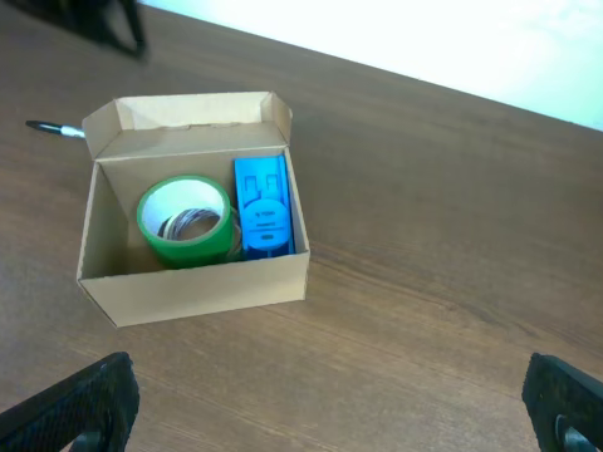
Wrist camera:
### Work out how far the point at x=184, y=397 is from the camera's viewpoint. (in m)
About 0.39 m from the camera.

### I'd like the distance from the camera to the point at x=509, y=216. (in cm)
That's 53 cm.

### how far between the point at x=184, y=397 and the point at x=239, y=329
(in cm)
It comes to 8 cm.

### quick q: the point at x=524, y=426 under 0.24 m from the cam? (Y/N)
N

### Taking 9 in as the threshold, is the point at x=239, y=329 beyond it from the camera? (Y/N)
Y

